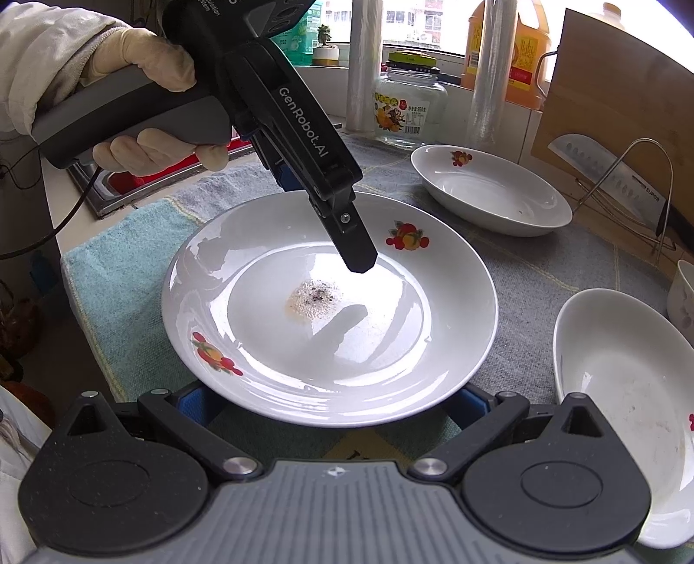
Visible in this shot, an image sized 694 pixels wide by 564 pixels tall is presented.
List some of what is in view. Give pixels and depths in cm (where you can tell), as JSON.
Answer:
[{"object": "teal towel", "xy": [113, 277], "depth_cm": 20.4}, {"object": "cutting board", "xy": [615, 143]}]

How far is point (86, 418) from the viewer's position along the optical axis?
0.063m

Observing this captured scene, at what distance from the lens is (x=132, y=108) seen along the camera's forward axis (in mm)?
121

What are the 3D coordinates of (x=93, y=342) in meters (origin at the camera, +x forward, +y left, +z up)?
(0.161, 0.155, -0.028)

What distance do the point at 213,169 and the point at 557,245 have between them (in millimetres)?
306

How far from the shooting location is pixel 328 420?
0.096m

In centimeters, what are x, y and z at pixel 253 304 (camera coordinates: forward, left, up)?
(17.3, 4.5, -0.4)

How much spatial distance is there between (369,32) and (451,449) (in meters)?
0.548

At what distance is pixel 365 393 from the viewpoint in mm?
133

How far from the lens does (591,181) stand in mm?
287

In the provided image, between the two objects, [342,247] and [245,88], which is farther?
[342,247]

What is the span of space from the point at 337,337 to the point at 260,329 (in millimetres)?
38

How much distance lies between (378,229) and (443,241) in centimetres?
4.6

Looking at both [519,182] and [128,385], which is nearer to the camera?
[128,385]

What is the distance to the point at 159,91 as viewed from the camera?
121mm

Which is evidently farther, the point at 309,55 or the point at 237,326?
the point at 309,55

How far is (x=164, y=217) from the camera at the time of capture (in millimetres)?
261

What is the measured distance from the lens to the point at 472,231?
0.266 meters
